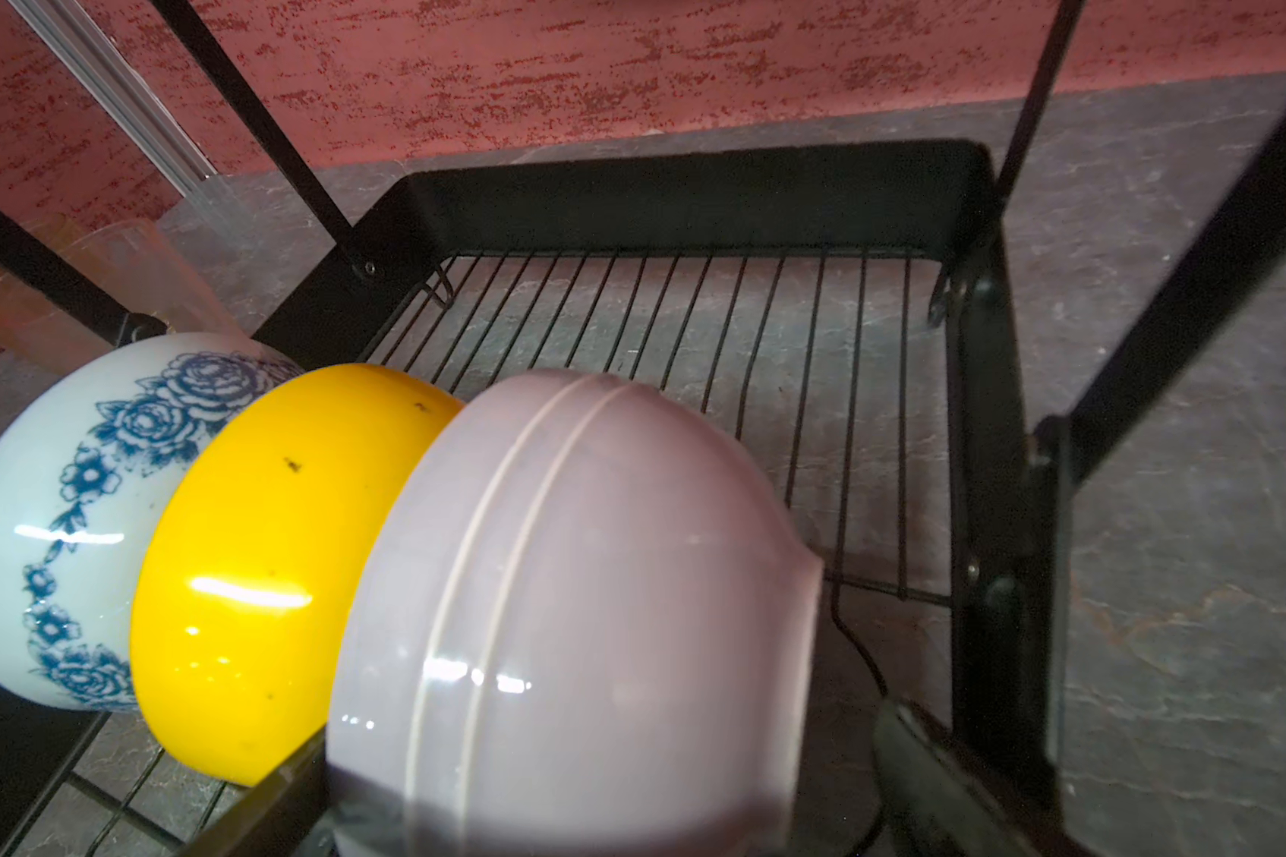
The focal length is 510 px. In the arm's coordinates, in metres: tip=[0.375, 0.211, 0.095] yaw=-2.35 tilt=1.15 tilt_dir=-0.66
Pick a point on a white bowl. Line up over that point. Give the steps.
White bowl: at (74, 483)
Going straight down, the gripper lands at: (612, 734)
Error right in the image: about -0.121 m
Error up in the image: about 0.050 m
Image right, in the arm's axes = (cos(yaw), sin(yaw)) = (cos(-2.35), sin(-2.35)) = (-0.703, -0.711)
Image up, in the arm's axes = (-sin(yaw), cos(yaw)) = (0.711, -0.703)
Move = error right * image right + error up * image up = -0.121 * (-0.703, -0.711) + 0.050 * (0.711, -0.703) = (0.121, 0.051) m
Goal = tip + move = (0.375, 0.211) + (0.121, 0.051) = (0.496, 0.262) m
Length of the move = sqrt(0.121^2 + 0.051^2) = 0.131 m
Lined up to begin with (within 0.02 m)? 0.131 >= 0.02, so no
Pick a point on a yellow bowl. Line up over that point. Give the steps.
Yellow bowl: at (275, 512)
Going straight down, the gripper lands at: (612, 734)
Error right in the image: about -0.062 m
Error up in the image: about 0.036 m
Image right, in the arm's axes = (cos(yaw), sin(yaw)) = (cos(-2.35), sin(-2.35)) = (-0.703, -0.711)
Image up, in the arm's axes = (-sin(yaw), cos(yaw)) = (0.711, -0.703)
Move = error right * image right + error up * image up = -0.062 * (-0.703, -0.711) + 0.036 * (0.711, -0.703) = (0.069, 0.019) m
Goal = tip + move = (0.375, 0.211) + (0.069, 0.019) = (0.444, 0.230) m
Length of the move = sqrt(0.069^2 + 0.019^2) = 0.072 m
Lined up to begin with (within 0.02 m)? 0.072 >= 0.02, so no
